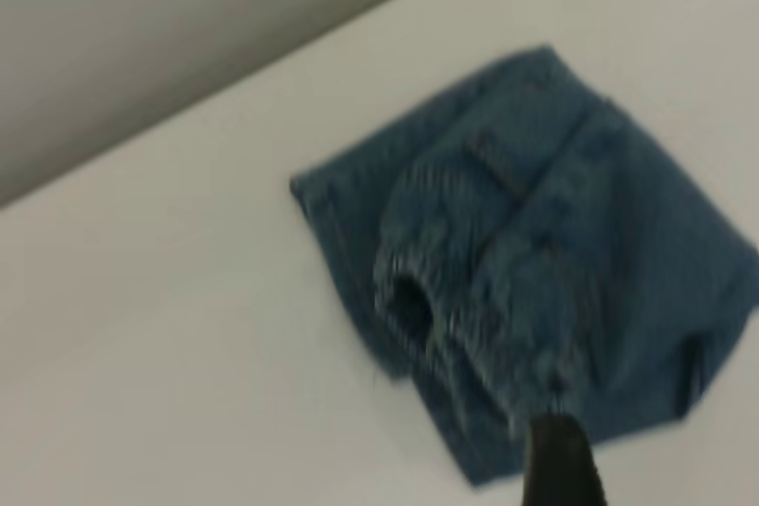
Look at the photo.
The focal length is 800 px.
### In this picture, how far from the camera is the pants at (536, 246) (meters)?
Around 0.590 m.

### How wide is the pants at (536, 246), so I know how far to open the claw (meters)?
0.263 m, roughly.

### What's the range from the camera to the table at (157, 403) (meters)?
It's about 0.591 m away.

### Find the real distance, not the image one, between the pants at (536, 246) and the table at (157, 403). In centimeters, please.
I'd say 30.1 cm.

